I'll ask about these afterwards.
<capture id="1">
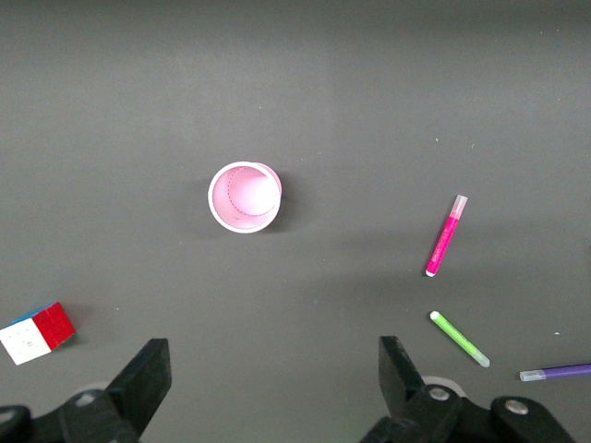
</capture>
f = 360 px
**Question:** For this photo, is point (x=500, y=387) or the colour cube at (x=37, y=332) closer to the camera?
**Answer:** The colour cube at (x=37, y=332).

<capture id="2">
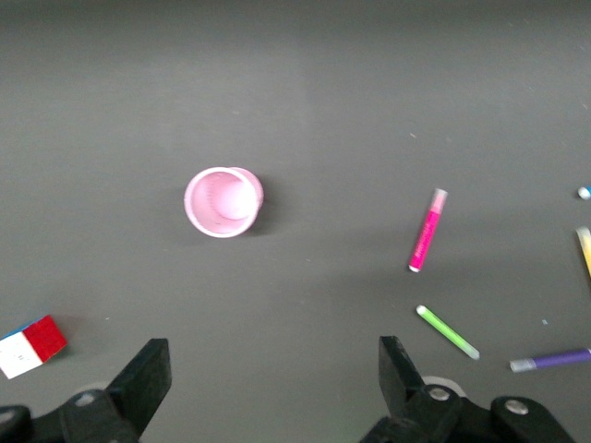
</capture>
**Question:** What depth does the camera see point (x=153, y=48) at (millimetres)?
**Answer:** 506 mm.

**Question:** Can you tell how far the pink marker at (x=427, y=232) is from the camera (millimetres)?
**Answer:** 551 mm.

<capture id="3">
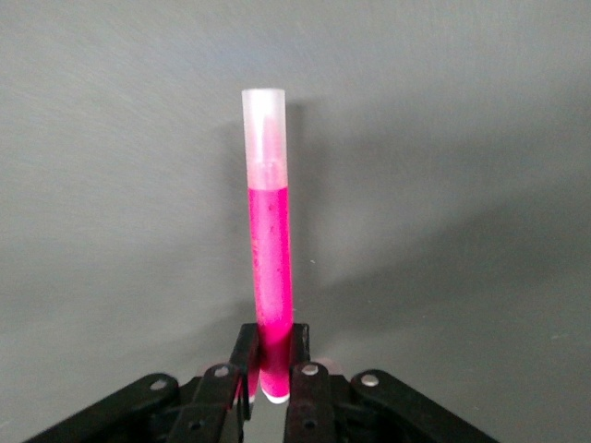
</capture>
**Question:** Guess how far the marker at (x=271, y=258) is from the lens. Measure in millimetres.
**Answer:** 132 mm.

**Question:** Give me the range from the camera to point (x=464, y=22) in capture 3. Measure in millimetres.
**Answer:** 153 mm.

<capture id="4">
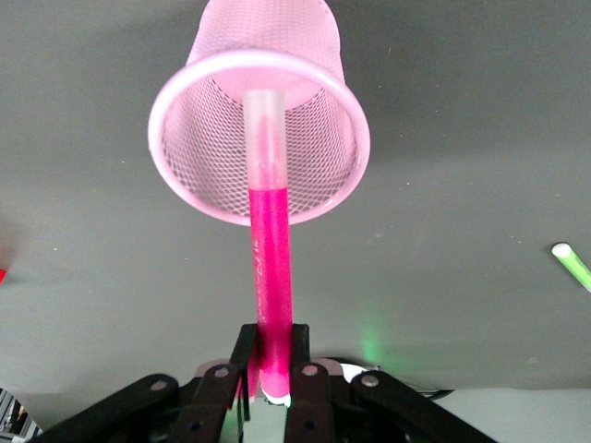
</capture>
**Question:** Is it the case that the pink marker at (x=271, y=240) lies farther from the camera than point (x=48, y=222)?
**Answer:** No.

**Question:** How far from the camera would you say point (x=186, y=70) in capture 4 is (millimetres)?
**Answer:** 121 mm.

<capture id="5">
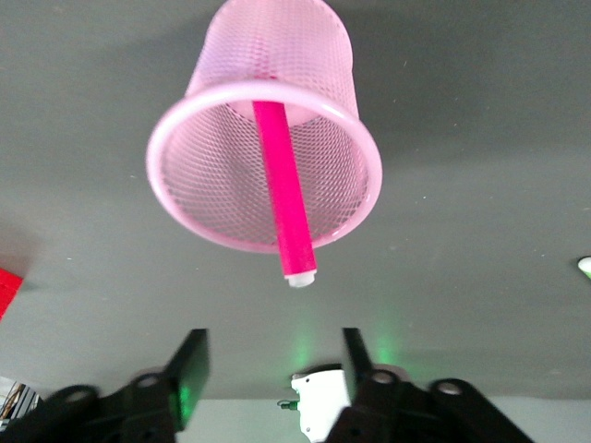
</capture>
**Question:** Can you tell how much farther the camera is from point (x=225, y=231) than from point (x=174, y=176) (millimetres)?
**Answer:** 22 mm.

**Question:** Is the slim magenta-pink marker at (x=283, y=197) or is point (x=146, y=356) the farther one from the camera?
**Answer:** Point (x=146, y=356).

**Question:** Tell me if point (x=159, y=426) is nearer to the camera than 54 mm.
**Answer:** No.

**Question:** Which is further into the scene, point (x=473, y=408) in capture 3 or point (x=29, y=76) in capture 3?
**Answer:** Point (x=473, y=408) in capture 3.

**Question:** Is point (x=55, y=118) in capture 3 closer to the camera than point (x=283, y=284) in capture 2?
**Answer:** Yes.

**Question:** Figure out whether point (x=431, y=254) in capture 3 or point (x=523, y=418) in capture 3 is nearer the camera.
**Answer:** Point (x=431, y=254) in capture 3.

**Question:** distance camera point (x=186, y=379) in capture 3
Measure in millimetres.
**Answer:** 199 mm.

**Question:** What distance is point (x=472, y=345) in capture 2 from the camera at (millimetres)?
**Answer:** 595 mm.

